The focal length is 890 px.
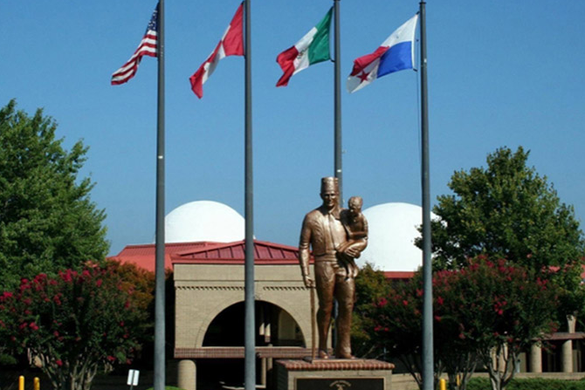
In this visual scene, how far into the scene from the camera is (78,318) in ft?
80.6

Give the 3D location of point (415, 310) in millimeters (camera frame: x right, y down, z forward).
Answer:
(3755, 3528, 27313)

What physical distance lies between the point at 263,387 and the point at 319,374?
28.7 metres

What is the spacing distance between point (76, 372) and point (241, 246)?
13.5 meters

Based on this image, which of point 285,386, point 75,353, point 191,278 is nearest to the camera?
point 285,386

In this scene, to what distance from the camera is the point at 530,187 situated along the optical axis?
40.7 metres

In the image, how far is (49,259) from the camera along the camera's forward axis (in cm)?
3592

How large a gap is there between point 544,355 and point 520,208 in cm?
1430

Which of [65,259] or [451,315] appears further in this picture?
[65,259]

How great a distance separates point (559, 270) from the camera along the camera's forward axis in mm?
40287

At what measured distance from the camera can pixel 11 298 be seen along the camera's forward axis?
2525 centimetres

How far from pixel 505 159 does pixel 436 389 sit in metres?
13.0

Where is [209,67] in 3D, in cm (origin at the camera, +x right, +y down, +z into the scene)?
(-200, -306, 2138)

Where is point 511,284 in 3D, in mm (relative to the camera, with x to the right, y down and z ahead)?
(6361, 2616, 25985)

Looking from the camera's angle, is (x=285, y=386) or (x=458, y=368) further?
(x=458, y=368)

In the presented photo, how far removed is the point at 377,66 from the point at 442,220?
22.3 m

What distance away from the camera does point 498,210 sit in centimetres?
4087

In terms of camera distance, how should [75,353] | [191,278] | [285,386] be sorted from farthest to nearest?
[191,278] → [75,353] → [285,386]

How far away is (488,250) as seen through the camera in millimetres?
40793

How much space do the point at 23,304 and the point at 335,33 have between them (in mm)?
11422

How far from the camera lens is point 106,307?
24.7 m

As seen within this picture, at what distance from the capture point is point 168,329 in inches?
1595
